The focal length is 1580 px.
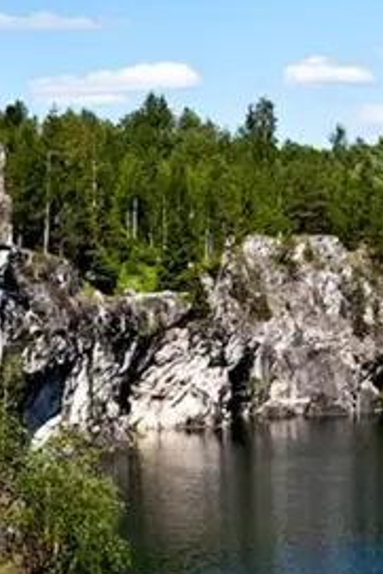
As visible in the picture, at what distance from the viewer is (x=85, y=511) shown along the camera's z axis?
1991 inches

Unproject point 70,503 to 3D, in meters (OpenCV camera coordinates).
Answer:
(-3.87, 6.91, 50.76)

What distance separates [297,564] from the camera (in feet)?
231

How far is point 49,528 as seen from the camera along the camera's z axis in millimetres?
51120

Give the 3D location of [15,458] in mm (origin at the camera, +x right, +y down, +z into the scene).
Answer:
(-6096, 5942, 54853)

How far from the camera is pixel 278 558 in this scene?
71.6 metres

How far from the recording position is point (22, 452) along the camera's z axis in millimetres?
55915

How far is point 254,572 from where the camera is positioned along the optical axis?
68.4 m

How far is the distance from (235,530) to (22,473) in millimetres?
26039

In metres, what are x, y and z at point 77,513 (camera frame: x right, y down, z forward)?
(-3.65, 7.22, 50.59)

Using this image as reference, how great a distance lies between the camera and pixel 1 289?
3056 inches

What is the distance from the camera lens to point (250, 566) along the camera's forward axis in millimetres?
69601

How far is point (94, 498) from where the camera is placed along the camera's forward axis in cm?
5105
